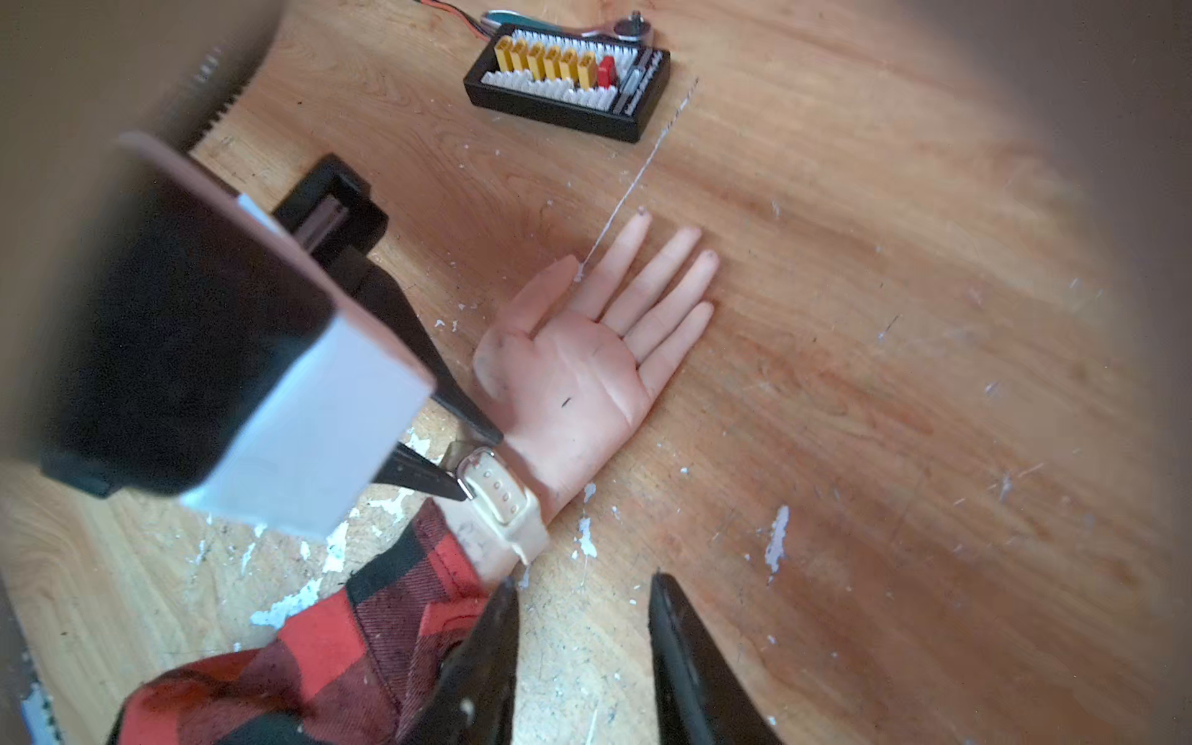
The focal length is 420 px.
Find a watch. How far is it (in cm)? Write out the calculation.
Position in the image: (506, 505)
Edge pixels: (462, 459), (546, 546)
Apparent size = sqrt((546 - 462)**2 + (546 - 459)**2) = 121 px
Physical size ~ 5.0 cm
Depth = focal length * physical size / apparent size = 420 * 5.0 / 121 = 17.4 cm
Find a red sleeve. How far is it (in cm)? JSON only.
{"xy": [341, 681], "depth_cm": 14.7}
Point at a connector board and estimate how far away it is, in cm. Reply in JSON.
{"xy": [556, 79], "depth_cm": 30.7}
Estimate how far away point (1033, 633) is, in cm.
17.1
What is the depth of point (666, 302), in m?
0.234
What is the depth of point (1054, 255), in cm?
22.6
